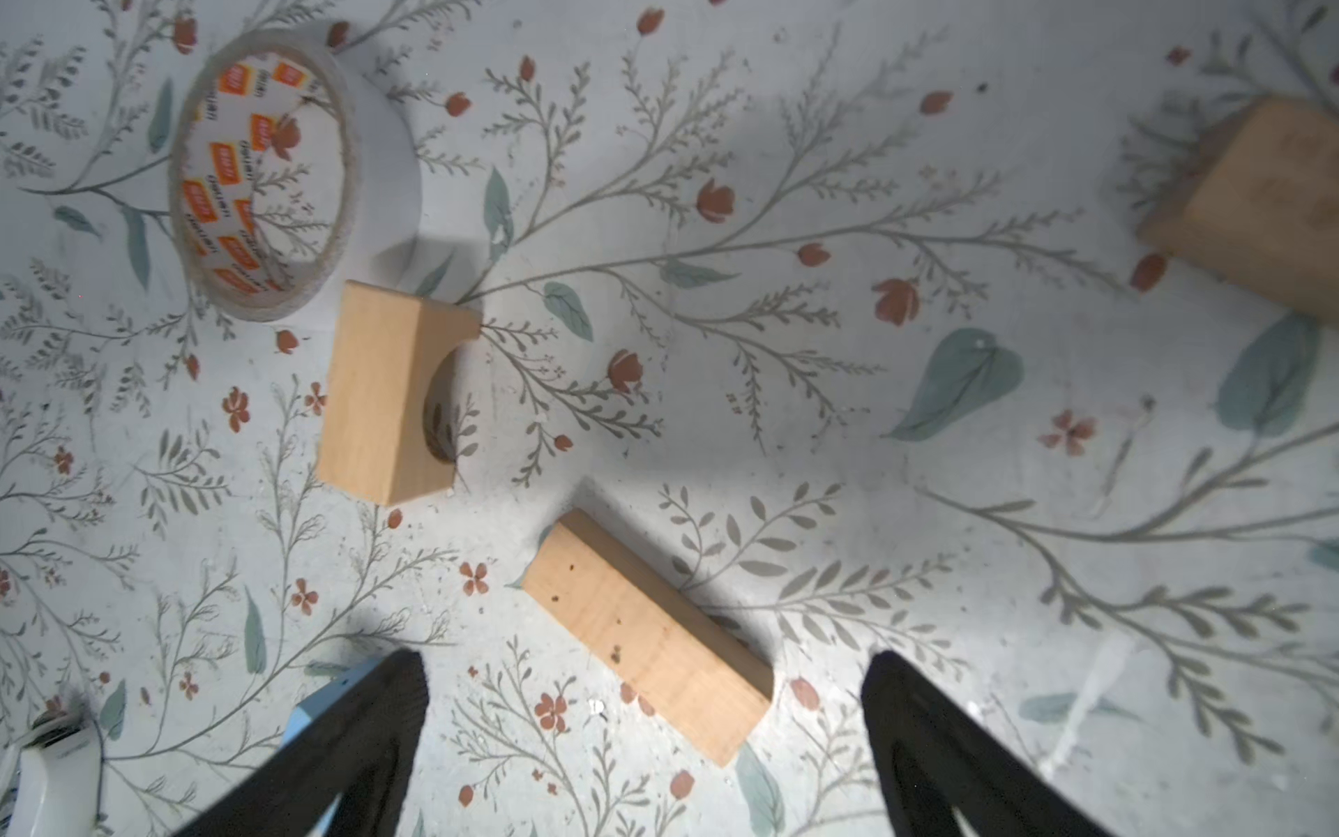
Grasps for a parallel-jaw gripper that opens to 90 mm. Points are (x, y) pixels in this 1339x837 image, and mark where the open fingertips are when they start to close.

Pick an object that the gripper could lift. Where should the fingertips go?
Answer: [[607, 681], [690, 558]]

